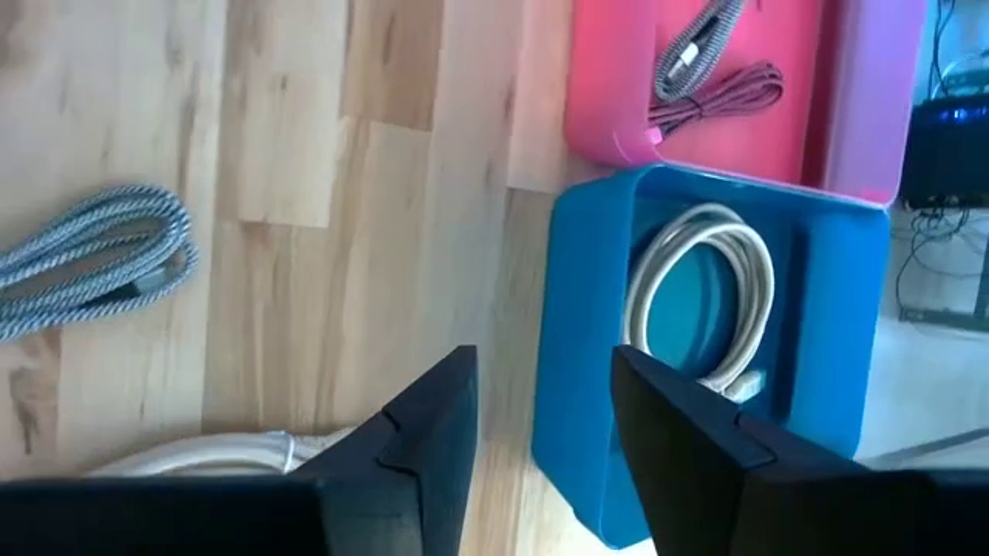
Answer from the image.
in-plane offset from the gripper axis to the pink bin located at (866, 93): 25.7 centimetres to the right and 5.4 centimetres up
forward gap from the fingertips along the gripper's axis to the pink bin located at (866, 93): 29.8 centimetres
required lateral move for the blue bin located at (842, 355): right
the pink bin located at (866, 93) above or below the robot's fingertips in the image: above
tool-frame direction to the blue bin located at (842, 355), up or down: down
